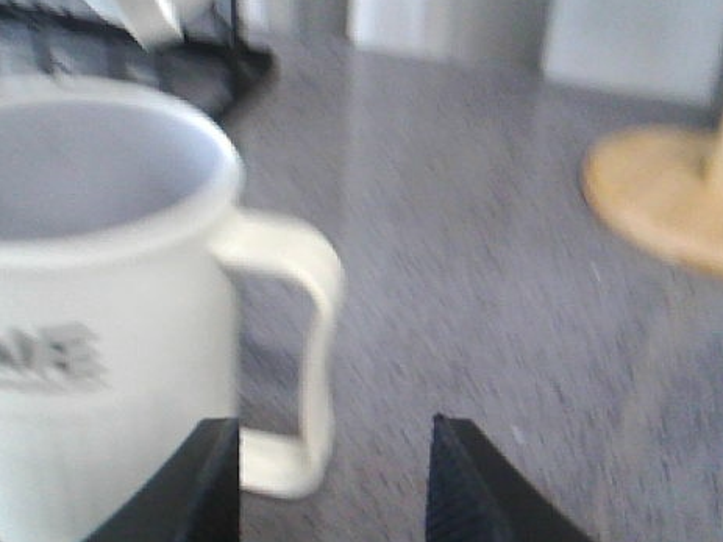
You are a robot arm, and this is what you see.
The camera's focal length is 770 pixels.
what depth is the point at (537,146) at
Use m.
0.449
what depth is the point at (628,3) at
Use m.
0.505
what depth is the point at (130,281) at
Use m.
0.152
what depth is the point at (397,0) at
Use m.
0.543
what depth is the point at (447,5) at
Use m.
0.543
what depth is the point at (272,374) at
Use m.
0.271
